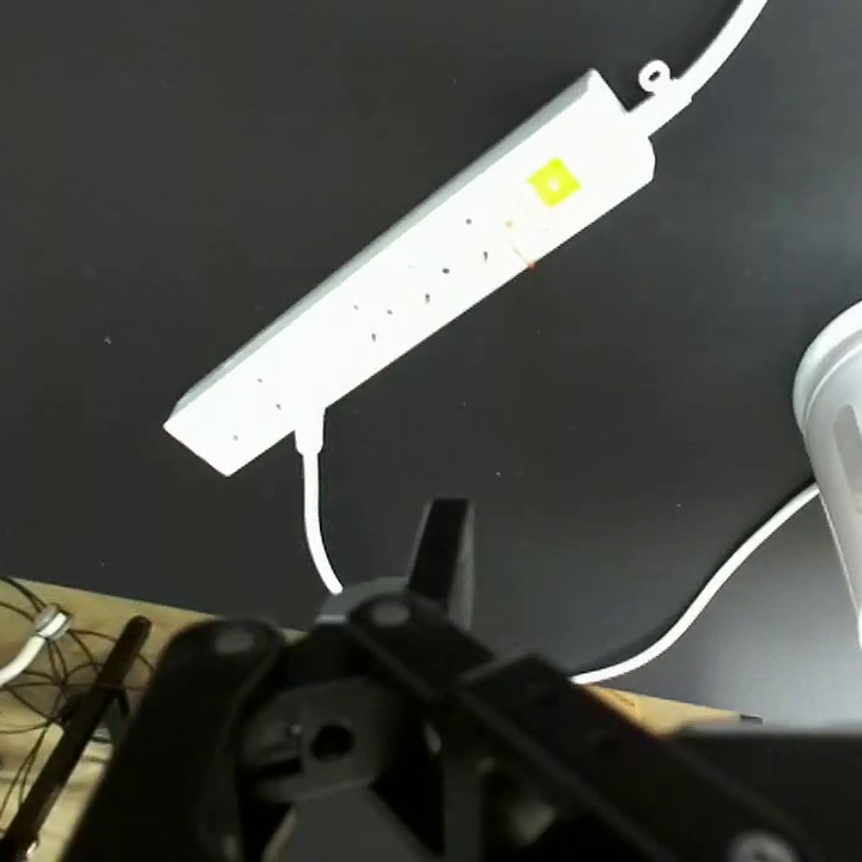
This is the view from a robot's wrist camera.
- Would you say the white power strip @ [571, 163] is wider than 30mm? (Y/N)
- Y
- How far into the scene is the white power strip @ [571, 163], counting from the camera?
- 412mm
